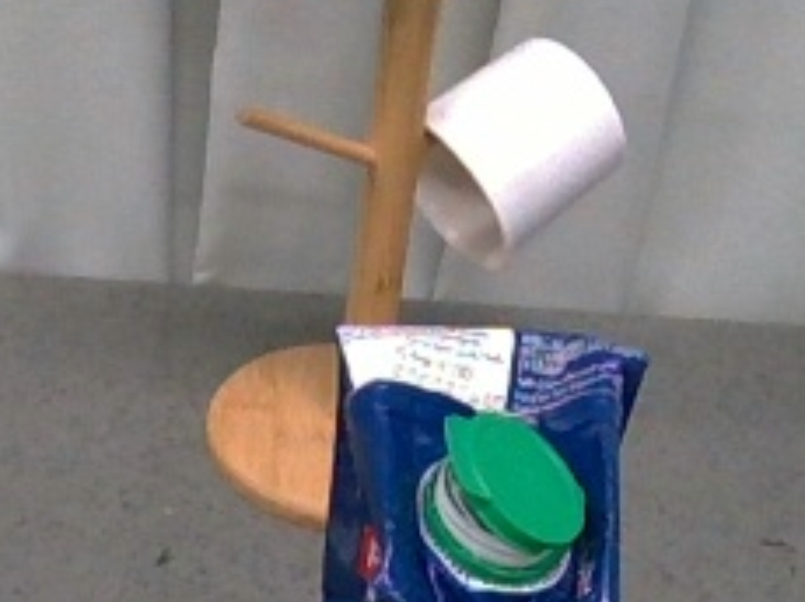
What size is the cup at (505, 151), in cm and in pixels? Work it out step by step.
Real size ≈ 8.4 cm
Opposite edges: (429, 215), (598, 74)
Size in the image = √((598 − 429)² + (215 − 74)²) = 220 px
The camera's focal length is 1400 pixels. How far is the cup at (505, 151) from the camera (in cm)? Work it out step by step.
Distance = focal length × real size / size in the image = 1400 × 8.4 / 220 = 53.5 cm
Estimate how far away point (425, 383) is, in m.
0.290
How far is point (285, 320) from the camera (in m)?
0.704
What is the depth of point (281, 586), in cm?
53.6
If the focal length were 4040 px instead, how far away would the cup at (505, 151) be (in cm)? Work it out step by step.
Distance = focal length × real size / size in the image = 4040 × 8.4 / 220 = 154.3 cm
